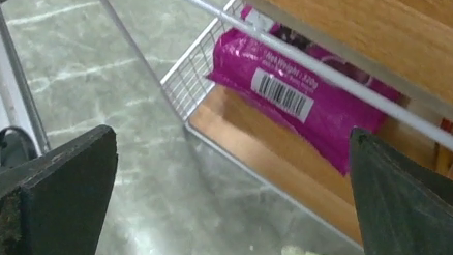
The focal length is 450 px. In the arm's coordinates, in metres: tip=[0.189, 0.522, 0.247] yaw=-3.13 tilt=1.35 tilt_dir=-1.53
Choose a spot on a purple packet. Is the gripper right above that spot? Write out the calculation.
Purple packet: at (308, 105)
Where the gripper would land: (285, 239)
Error right in the picture ~ 0.025 m
Error up in the picture ~ 0.079 m
Picture right, in the arm's axes = (cos(yaw), sin(yaw)) = (cos(-3.13), sin(-3.13)) = (-1.000, -0.012)
Picture up, in the arm's axes = (-sin(yaw), cos(yaw)) = (0.012, -1.000)
Move = error right * picture right + error up * picture up = 0.025 * (-1.000, -0.012) + 0.079 * (0.012, -1.000) = (-0.024, -0.079) m
Target = tip + move = (0.189, 0.522) + (-0.024, -0.079) = (0.165, 0.443) m
Length of the move = sqrt((-0.024)**2 + (-0.079)**2) = 0.083 m
Lined up (within 0.02 m)? 0.083 >= 0.02, so no
